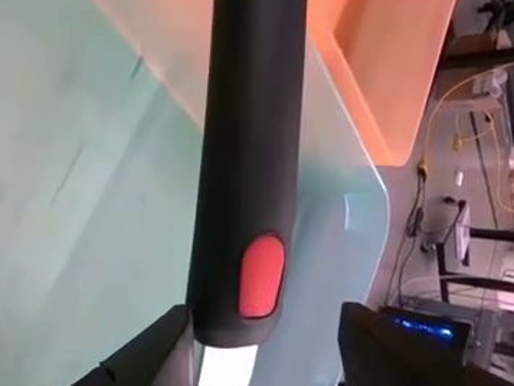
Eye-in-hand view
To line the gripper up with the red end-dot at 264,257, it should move 0.3 centimeters left and 1.7 centimeters up.
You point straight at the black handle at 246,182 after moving 0.7 centimeters left and 3.3 centimeters up.
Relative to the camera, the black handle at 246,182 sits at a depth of 9.8 centimeters.
